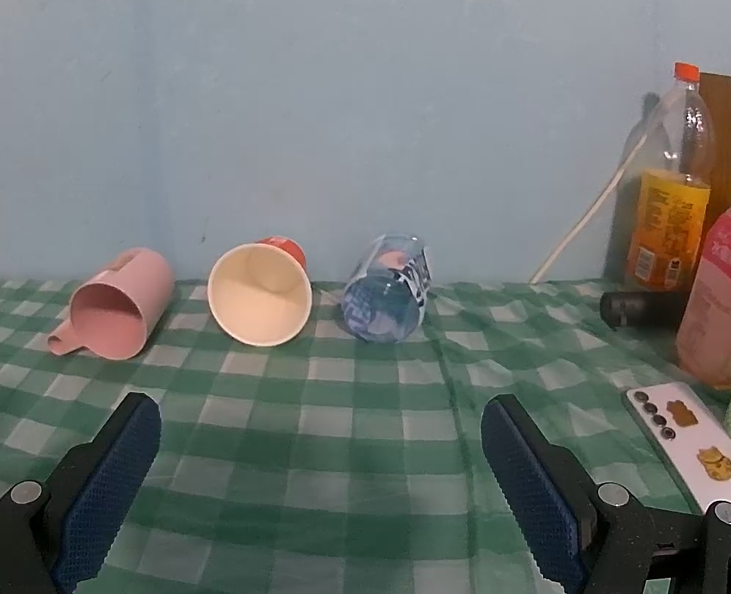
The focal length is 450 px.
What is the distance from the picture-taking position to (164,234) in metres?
0.472

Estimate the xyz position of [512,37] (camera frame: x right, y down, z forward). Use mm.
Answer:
(156, -261, 392)

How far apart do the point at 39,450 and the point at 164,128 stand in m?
0.338

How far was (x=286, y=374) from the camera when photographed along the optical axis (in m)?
0.343

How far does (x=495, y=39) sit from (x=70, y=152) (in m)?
0.481

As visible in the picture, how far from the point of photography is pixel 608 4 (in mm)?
369

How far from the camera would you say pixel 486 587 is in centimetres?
18.7

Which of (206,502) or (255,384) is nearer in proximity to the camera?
(206,502)

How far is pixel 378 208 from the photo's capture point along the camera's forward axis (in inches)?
18.53

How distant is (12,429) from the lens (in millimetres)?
250

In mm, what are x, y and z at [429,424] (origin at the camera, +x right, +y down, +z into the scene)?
(45, 86, 299)

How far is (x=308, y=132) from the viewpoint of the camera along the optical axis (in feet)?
1.416

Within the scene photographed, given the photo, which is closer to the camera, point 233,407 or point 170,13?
point 233,407

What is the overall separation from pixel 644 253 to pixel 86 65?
0.645 meters

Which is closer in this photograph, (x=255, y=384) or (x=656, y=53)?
(x=255, y=384)

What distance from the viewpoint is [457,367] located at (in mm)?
356

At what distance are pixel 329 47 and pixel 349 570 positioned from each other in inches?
16.85

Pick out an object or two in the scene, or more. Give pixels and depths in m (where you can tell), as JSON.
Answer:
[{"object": "pale blue wall", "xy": [341, 26], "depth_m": 0.384}, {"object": "orange drink bottle", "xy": [671, 194], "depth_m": 0.386}, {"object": "white phone", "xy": [701, 451]}]
